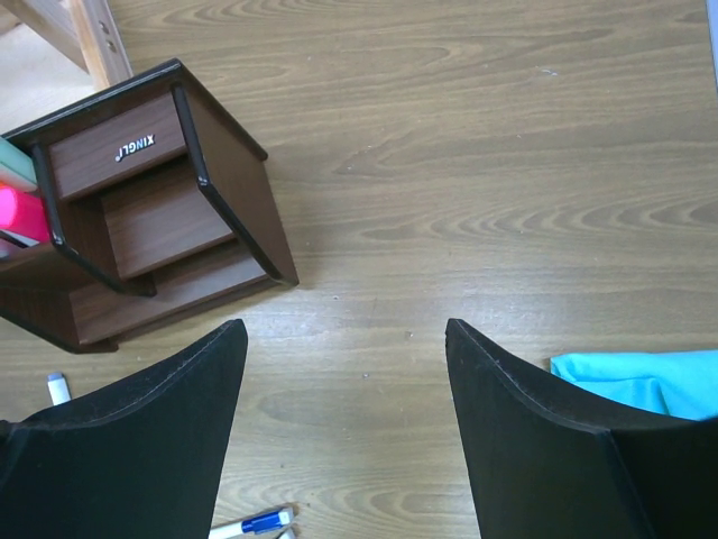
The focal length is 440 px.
Question: Treated as a south-up map, would the pink highlighter located at <20, 208> lie to the north of the marker located at <273, 521>?
Answer: no

Question: If someone wants to set a spoon beside the pink highlighter located at <20, 208> on the same side as the gripper, which side, left or right, in the camera's view should they use?
Answer: right

Question: From the camera's perspective, if the gripper moves sideways to knock the pink highlighter located at <20, 208> aside, is the gripper side closest to the pink highlighter located at <20, 208> its left or right?
Answer: left

